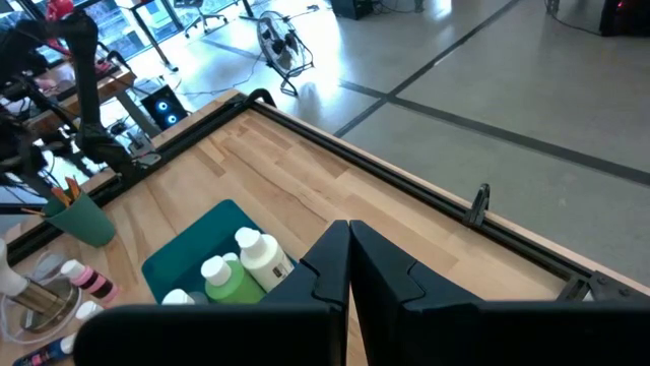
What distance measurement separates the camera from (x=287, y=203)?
0.642 metres

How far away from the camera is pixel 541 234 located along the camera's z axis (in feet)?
4.377

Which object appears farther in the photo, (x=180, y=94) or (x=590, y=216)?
(x=180, y=94)

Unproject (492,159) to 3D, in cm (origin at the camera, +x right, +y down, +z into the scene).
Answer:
(86.0, -11.1, 167.8)

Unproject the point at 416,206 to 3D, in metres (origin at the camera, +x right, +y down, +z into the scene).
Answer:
(0.155, 0.043, 0.548)

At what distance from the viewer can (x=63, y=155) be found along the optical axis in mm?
686

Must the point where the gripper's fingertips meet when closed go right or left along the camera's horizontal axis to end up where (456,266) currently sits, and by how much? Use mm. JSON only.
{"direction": "right", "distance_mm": 174}

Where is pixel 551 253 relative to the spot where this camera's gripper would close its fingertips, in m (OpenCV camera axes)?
(0.282, 0.075, 0.310)

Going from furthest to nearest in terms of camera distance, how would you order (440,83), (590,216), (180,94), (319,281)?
(180,94) > (440,83) > (590,216) > (319,281)

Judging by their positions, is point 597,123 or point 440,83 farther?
point 440,83

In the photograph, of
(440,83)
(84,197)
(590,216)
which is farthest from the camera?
(440,83)

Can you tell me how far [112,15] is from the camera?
3847 mm

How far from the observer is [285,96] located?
278.4 centimetres

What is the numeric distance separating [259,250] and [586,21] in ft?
9.659

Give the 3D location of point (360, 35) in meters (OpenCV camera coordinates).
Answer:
(0.358, -1.425, 3.228)

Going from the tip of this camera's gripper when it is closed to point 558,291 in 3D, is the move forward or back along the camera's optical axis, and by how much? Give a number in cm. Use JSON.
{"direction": "forward", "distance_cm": 29.0}

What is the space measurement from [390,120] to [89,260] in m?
1.804

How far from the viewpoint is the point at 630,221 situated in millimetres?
1276

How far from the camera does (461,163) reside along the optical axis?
5.630 feet

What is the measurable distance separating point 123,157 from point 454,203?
2.511ft

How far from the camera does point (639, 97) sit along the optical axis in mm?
1692

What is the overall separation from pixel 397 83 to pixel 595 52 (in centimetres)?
121.7

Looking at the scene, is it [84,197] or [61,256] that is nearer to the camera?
[84,197]

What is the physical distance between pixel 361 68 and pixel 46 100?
208.7 cm

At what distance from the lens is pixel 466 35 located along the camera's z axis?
2.623m

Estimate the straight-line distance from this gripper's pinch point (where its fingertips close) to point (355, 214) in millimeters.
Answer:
470

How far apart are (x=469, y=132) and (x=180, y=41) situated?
4.601 meters
